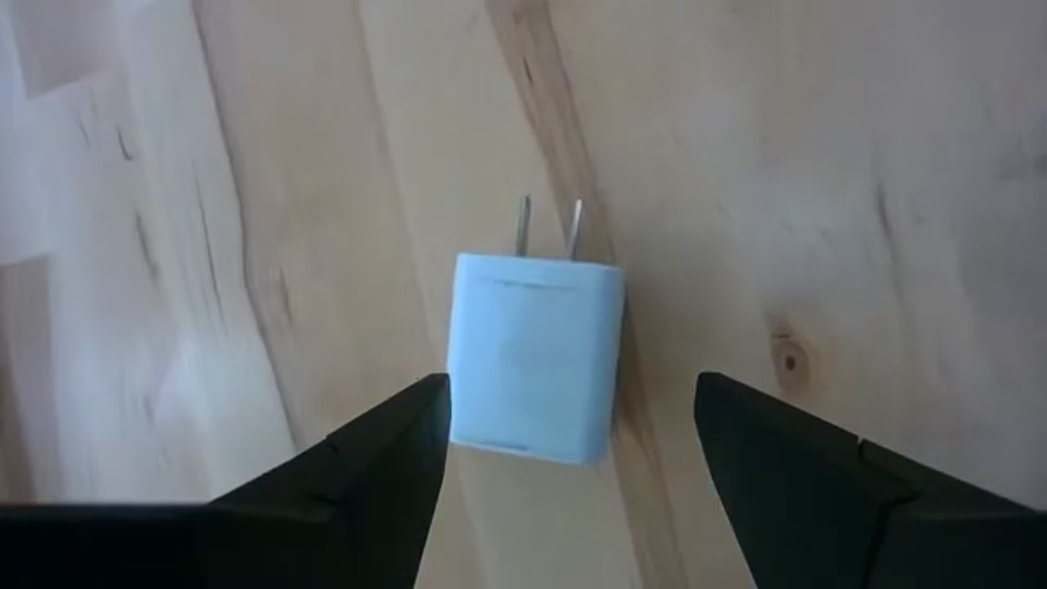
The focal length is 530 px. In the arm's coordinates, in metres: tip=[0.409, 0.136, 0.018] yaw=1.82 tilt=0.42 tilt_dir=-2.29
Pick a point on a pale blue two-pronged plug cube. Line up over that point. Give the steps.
Pale blue two-pronged plug cube: pixel (537, 355)
Spot straight below the gripper: (580, 388)
Error right in the picture: about -0.010 m
Error up in the picture: about 0.007 m
Picture right, in the arm's axes = (cos(yaw), sin(yaw)) = (cos(1.82), sin(1.82)) = (-0.247, 0.969)
Picture up, in the arm's axes = (-sin(yaw), cos(yaw)) = (-0.969, -0.247)
Move = error right * picture right + error up * picture up = -0.010 * (-0.247, 0.969) + 0.007 * (-0.969, -0.247) = (-0.004, -0.011) m
Goal = tip + move = (0.409, 0.136) + (-0.004, -0.011) = (0.405, 0.125) m
Distance to move = sqrt((-0.004)^2 + (-0.011)^2) = 0.012 m
Already lined up (within 0.02 m)? 0.012 < 0.02, so yes
